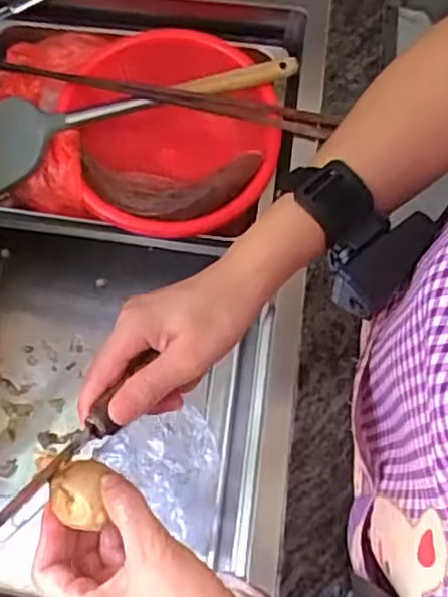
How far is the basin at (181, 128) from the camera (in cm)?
72.1
